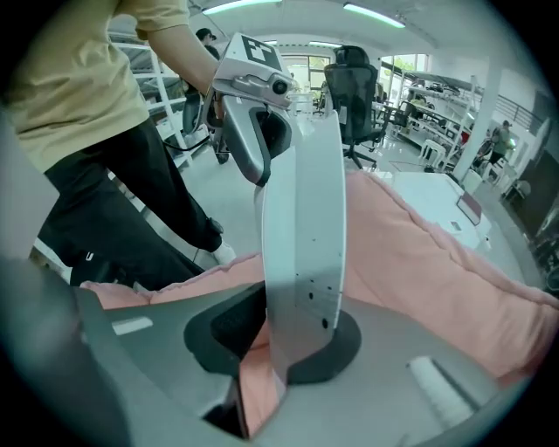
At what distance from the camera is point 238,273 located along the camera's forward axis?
278 mm

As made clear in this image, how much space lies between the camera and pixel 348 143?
1.073 m

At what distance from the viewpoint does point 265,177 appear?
103mm

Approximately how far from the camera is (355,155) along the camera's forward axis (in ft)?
4.113

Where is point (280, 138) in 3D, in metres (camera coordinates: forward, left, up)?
(0.138, -0.004, 0.091)

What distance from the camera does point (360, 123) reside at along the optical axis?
868 mm

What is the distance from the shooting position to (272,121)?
13.9 centimetres

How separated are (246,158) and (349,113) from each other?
4.264ft

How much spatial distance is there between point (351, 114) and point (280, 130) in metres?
1.225

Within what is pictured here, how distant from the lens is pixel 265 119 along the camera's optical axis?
0.134 m

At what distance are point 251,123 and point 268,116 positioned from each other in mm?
40

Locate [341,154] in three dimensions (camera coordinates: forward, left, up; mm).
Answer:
(63, -34, 34)

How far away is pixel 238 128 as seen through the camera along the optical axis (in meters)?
0.100

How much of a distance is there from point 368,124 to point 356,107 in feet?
0.559

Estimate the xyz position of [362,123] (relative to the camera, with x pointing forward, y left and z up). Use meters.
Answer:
(0.854, -0.712, 0.787)

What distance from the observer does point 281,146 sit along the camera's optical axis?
0.136 metres
